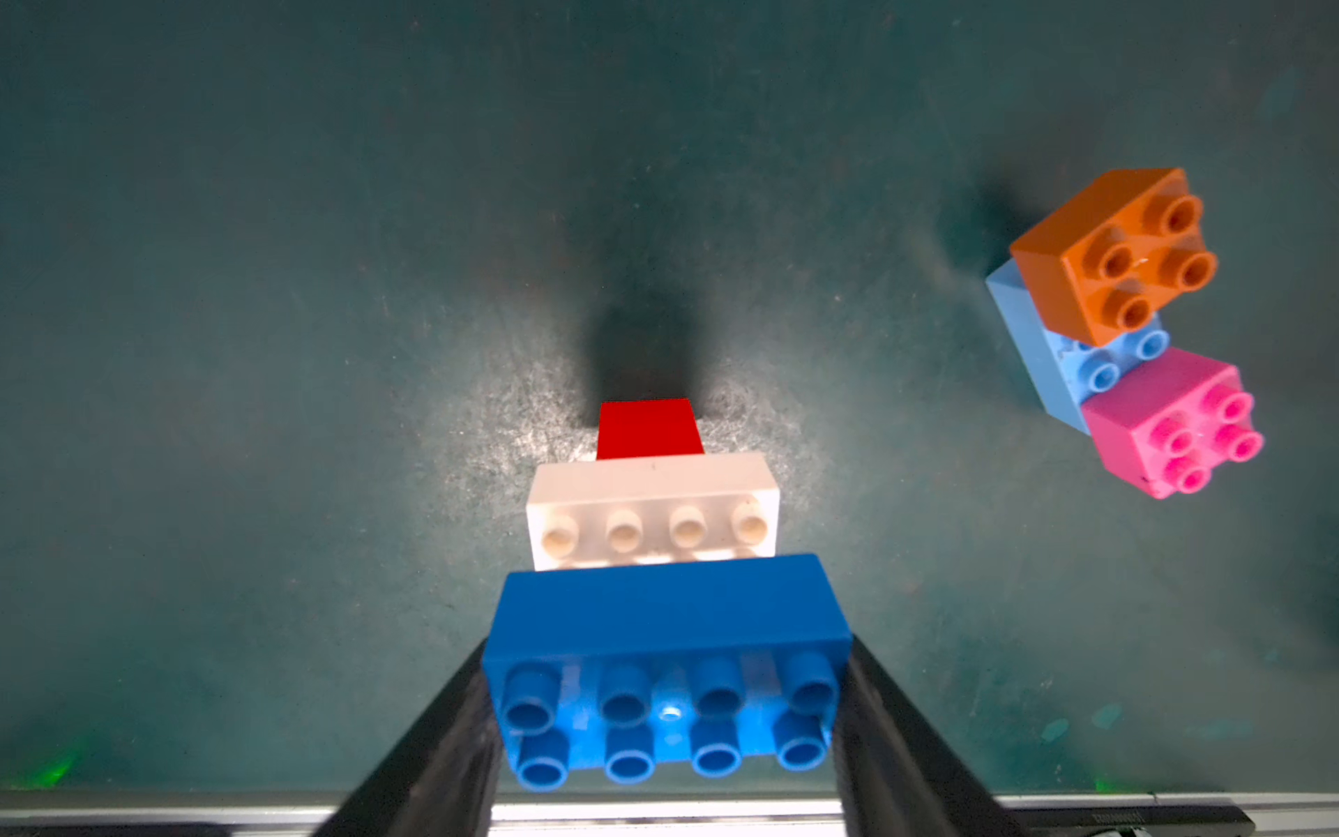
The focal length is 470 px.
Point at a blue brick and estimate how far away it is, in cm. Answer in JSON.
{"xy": [644, 667], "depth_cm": 7.7}
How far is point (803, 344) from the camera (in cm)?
16.1
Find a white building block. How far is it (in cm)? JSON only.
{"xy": [648, 510], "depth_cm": 11.0}
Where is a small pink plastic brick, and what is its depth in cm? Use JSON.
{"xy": [1169, 425], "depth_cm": 13.7}
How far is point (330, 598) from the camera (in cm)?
19.0
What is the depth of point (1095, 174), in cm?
14.6
